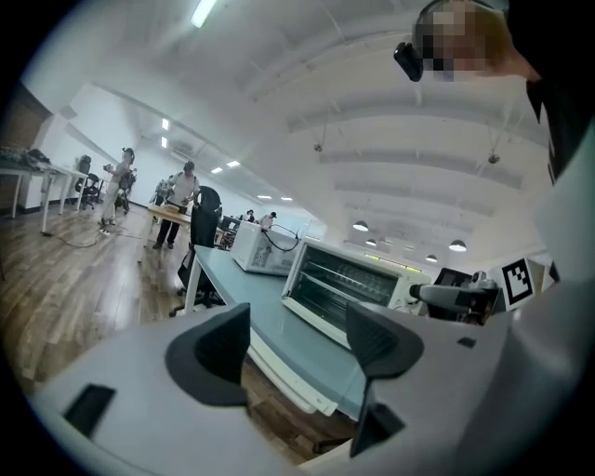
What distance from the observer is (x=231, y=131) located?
2116 millimetres

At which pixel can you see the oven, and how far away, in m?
(353,278), 0.424 m

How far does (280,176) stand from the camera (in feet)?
10.744

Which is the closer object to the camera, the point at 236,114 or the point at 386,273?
the point at 386,273

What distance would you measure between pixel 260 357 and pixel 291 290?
0.277 metres

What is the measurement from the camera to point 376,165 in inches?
129.22

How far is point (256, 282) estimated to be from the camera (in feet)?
2.032

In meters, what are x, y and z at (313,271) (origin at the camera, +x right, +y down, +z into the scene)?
(0.062, 0.135, 0.531)

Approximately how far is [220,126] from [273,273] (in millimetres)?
2748

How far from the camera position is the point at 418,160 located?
7.823ft

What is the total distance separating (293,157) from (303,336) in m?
3.860

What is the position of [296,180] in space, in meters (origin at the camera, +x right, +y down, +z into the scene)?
(-0.042, -1.525, 3.702)

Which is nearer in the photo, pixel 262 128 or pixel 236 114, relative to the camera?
pixel 236 114

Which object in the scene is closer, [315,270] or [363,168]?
[315,270]

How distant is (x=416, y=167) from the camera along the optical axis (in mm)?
2676

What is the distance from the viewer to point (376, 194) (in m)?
4.313

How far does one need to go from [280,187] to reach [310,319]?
3.385m

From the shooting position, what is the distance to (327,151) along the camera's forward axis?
3511 millimetres
